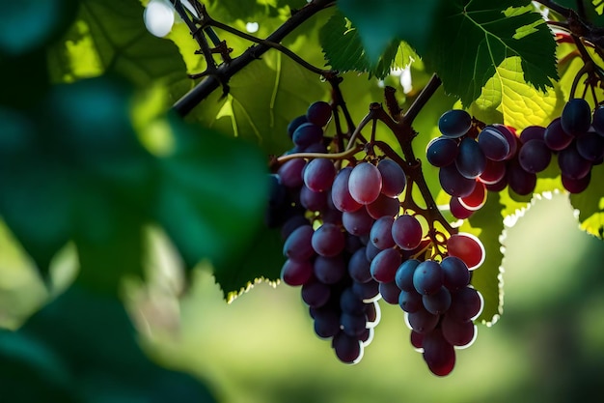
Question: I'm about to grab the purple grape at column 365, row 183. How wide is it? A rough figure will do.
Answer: about 2 cm

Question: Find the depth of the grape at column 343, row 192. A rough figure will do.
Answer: about 60 cm

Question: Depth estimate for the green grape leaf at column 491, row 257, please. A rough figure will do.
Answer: about 70 cm

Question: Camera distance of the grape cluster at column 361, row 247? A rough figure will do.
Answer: about 63 cm

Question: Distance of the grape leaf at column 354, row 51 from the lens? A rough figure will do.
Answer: about 60 cm

